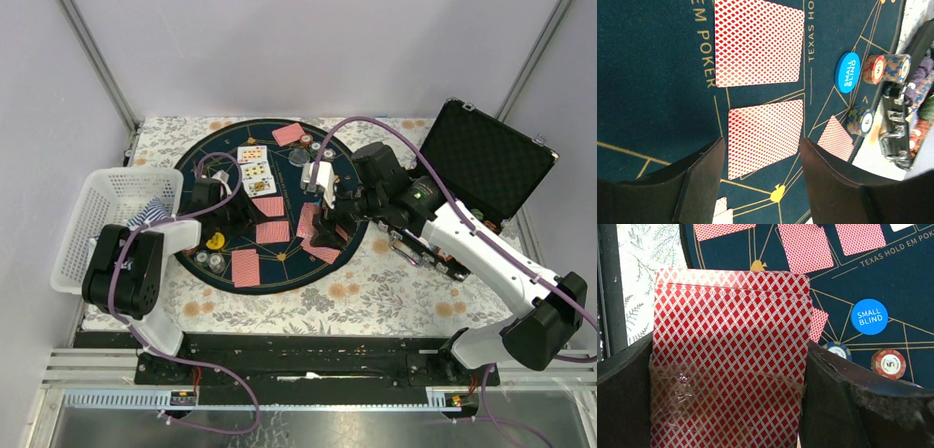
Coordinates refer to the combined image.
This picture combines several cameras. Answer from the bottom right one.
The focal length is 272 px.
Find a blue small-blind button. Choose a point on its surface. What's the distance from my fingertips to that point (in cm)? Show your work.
Where the fingertips would meet: pixel (725, 334), depth: about 14.9 cm
Blue small-blind button: pixel (870, 316), depth: about 37.4 cm
Ahead = object depth - fingertip depth = 37.4 - 14.9 = 22.5 cm
Right of the fingertips: about 20.0 cm
Down from the fingertips: about 0.4 cm
Straight-line distance = sqrt(ahead^2 + right^2 + down^2) = sqrt(22.5^2 + 20.0^2 + 0.4^2) = 30.1 cm
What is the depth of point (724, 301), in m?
0.109
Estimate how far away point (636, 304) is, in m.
0.392
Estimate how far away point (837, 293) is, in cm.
38.2
